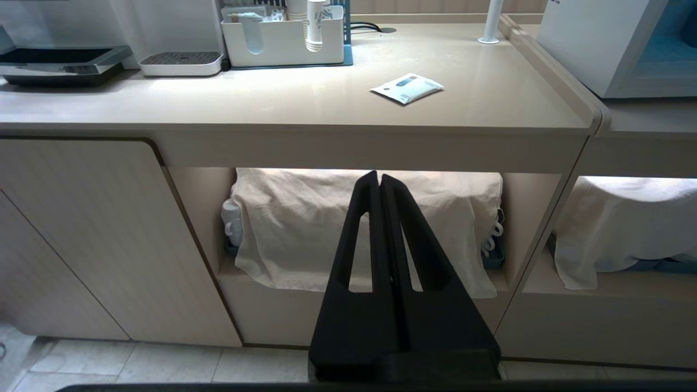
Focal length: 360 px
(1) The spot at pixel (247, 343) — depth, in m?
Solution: 1.234 m from the camera.
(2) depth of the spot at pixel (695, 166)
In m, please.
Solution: 0.640 m, roughly.
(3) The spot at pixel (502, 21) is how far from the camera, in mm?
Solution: It's about 1049 mm away.
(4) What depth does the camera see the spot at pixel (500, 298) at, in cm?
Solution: That's 96.6 cm.
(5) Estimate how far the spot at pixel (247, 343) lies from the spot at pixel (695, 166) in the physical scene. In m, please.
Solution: My estimate is 1.286 m.
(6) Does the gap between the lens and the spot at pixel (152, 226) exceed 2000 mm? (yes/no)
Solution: No
